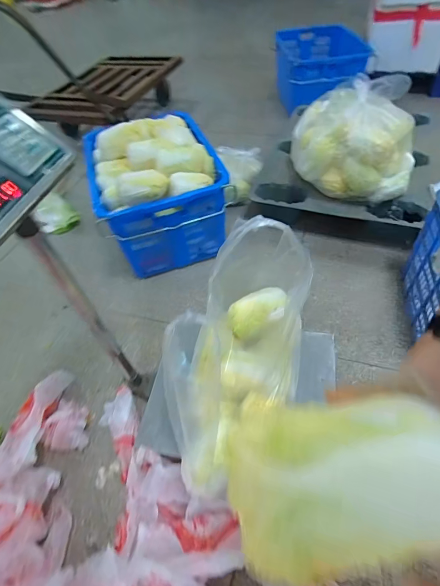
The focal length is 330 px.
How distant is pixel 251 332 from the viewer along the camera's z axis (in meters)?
0.79

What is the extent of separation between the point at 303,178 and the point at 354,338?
68.9 centimetres

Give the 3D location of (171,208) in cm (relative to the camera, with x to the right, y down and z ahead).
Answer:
(-16.6, -29.0, 111.7)

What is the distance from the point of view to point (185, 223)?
1174mm

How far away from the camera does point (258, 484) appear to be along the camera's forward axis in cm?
21.3

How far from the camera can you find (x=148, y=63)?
2.40m

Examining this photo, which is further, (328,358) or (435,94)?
(435,94)

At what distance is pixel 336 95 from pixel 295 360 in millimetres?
1055

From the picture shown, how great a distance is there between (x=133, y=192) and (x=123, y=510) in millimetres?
909

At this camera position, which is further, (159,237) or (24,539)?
(159,237)

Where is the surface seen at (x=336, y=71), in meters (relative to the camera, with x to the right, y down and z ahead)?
(0.651, -1.232, 1.819)

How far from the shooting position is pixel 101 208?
3.632ft

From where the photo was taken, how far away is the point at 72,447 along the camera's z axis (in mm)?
909

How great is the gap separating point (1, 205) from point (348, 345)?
100.6 centimetres

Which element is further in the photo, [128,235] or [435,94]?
[435,94]

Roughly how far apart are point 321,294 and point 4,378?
118.9 cm

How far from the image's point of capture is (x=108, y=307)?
1.23 m

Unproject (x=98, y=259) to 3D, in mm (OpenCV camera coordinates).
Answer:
(-526, -142, 1408)

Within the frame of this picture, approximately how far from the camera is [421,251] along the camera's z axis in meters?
1.06

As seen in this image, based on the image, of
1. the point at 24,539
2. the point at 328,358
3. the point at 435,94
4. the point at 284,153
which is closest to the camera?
the point at 24,539

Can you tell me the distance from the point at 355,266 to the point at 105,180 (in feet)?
3.35

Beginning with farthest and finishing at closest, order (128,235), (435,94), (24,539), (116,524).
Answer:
(435,94)
(128,235)
(116,524)
(24,539)

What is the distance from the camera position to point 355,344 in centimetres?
108.1
